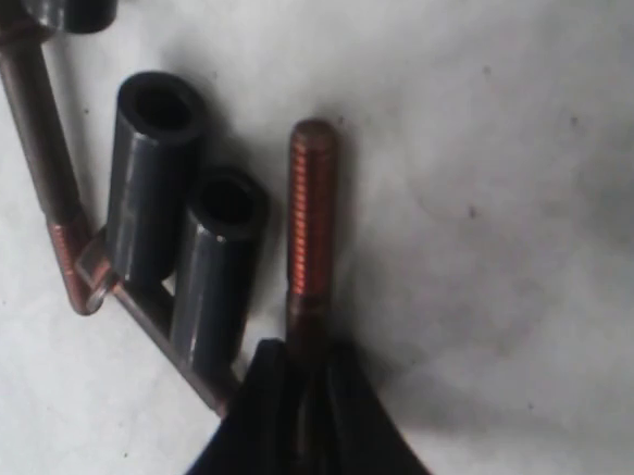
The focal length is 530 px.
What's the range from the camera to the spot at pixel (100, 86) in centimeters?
Its depth is about 10.0 cm.

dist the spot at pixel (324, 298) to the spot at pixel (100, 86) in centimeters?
Straight line: 5.7 cm.

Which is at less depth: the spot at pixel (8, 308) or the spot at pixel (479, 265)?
Going with the spot at pixel (479, 265).

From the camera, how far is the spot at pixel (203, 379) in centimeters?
It's 11.2 cm away.

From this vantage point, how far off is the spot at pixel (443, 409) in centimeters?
Looks like 10.6 cm.

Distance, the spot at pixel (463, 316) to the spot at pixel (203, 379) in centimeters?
approx 5.4 cm

